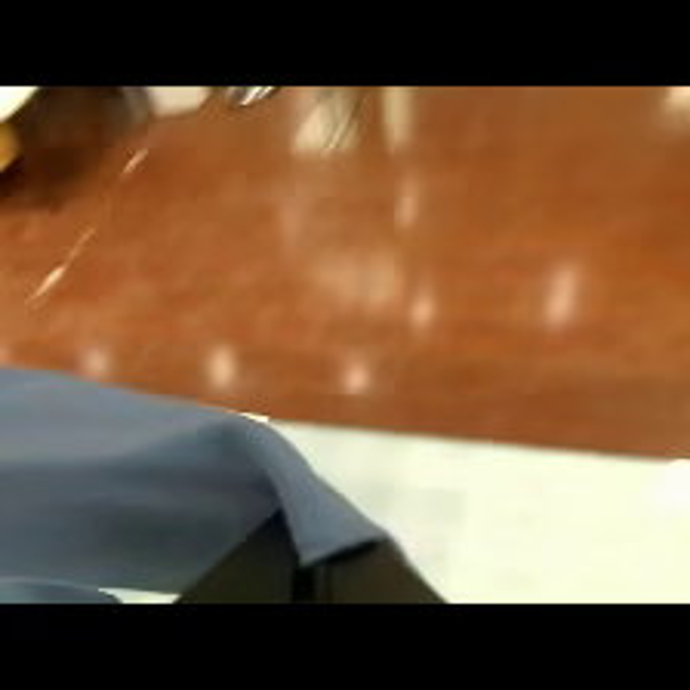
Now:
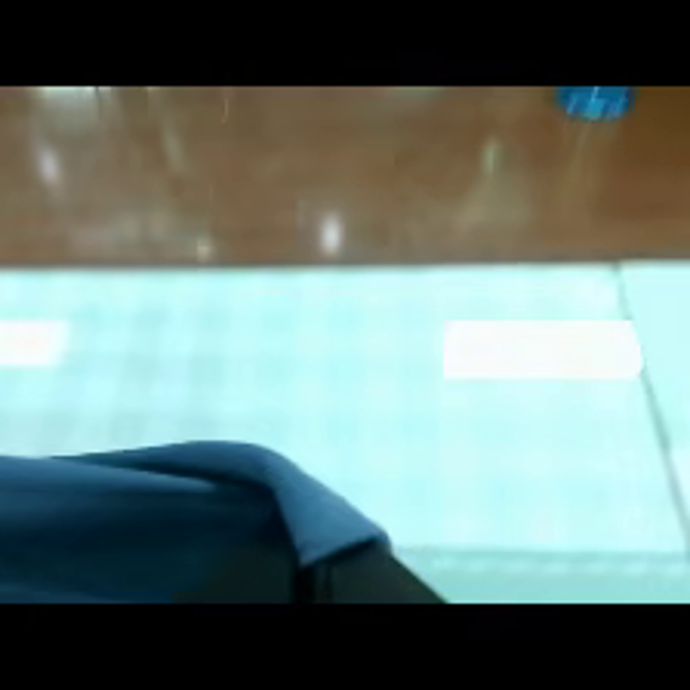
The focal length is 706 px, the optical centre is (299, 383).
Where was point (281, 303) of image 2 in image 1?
[453, 485]
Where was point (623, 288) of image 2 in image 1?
out of view
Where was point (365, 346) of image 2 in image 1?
[547, 560]
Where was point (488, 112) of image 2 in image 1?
out of view
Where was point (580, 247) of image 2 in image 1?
out of view
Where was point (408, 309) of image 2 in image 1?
[609, 519]
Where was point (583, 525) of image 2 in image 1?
out of view
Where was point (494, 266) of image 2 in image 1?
out of view
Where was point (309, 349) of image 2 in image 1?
[478, 551]
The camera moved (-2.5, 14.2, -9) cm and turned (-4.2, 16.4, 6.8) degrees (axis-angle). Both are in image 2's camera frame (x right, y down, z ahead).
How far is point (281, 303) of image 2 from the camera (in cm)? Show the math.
Same point in image 1: (453, 485)
Lens distortion: small
Corrected for the turn = (453, 485) rotated by (4.2, -16.4, -6.8) degrees = (256, 424)
Parallax in y = 424 - 303 = 121 px
Pixels from centre = 424 - 383 = 41 px
Depth = (focal length * move down - pixels from centre * move ahead) / parallax = (706 * 14.2 - 41 * (-9)) / 121 = (10025.2 - (-369)) / 121 = 10394.2 / 121 = 85.9 cm
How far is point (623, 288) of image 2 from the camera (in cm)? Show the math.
Same point in image 1: out of view, so can't triangulate
Depth by eye: about 82.3 cm
